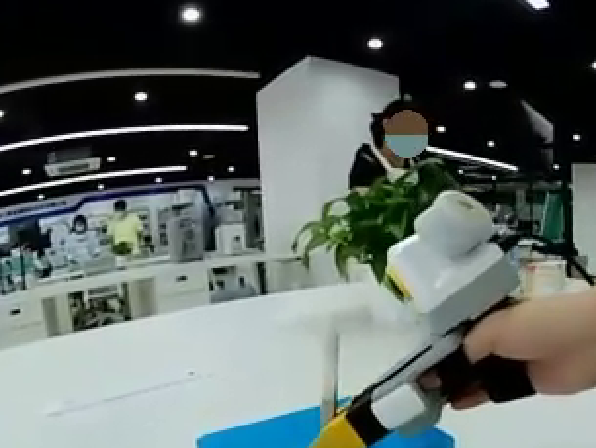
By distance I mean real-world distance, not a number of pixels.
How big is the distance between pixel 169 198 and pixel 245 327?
498.4cm

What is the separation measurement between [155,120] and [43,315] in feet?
10.06

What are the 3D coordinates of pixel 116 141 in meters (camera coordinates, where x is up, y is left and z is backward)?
(1.247, 2.397, -5.151)

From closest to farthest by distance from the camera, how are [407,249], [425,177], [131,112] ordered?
[407,249] → [425,177] → [131,112]

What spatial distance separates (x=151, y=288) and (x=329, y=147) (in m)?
1.73

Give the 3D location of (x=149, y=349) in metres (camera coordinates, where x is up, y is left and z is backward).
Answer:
(-0.233, 0.298, -0.752)

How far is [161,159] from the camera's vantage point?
5455 mm

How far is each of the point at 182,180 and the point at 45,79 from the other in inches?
107.28

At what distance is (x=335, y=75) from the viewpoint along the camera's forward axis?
3370mm

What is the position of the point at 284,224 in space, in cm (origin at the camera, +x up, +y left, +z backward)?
(0.1, 11.9, -366.6)

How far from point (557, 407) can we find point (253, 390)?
38.9 cm

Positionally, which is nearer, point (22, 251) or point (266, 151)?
point (266, 151)

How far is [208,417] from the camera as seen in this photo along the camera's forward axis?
0.43m

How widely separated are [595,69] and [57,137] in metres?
5.56

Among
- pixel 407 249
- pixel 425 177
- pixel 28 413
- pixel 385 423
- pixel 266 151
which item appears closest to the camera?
pixel 385 423

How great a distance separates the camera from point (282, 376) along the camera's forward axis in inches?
21.71

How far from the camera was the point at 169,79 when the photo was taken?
3930 mm

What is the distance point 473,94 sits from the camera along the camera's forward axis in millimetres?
4033

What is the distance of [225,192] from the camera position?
227.20 inches

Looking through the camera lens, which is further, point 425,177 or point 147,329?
point 147,329

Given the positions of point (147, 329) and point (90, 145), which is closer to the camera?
point (147, 329)

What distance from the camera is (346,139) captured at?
336.2cm

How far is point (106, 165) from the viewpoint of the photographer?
5.27 metres
